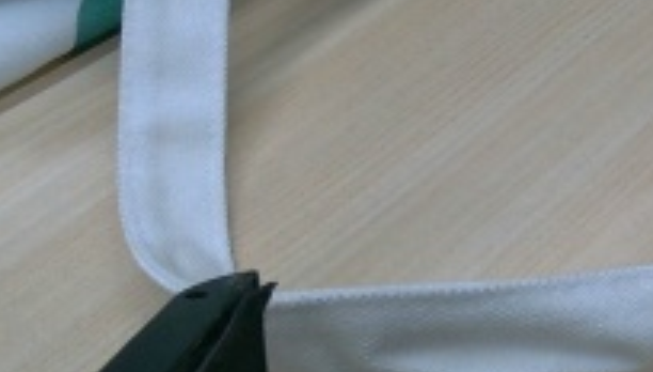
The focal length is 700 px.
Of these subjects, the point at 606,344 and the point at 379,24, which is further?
the point at 379,24

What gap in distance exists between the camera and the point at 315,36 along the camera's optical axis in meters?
0.203

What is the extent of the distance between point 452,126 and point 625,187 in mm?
45

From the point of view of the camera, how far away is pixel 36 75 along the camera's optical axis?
0.698ft

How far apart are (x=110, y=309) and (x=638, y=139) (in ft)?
0.420

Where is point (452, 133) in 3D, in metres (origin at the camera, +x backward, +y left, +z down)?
(-0.172, -0.032, -0.013)

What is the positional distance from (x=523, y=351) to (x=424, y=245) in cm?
3.5

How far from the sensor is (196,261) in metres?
0.156

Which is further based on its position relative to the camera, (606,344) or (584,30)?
(584,30)

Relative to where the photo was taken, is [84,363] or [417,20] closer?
[84,363]

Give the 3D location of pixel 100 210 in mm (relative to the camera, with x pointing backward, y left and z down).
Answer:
(-178, 53, 6)

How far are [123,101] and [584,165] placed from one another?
0.349 ft

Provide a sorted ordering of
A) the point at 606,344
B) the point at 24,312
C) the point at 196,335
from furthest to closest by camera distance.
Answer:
the point at 24,312, the point at 606,344, the point at 196,335

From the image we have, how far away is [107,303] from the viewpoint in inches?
6.32

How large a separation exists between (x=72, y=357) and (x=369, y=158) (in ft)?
0.259

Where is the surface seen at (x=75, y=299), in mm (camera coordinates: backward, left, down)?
(-163, 55, 26)

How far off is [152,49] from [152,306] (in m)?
0.058

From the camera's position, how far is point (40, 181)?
18.7cm

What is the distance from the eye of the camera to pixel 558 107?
172mm

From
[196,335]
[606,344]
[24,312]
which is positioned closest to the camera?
[196,335]

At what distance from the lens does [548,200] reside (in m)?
0.155

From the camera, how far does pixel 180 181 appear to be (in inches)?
6.45

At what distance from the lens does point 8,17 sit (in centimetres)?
21.1
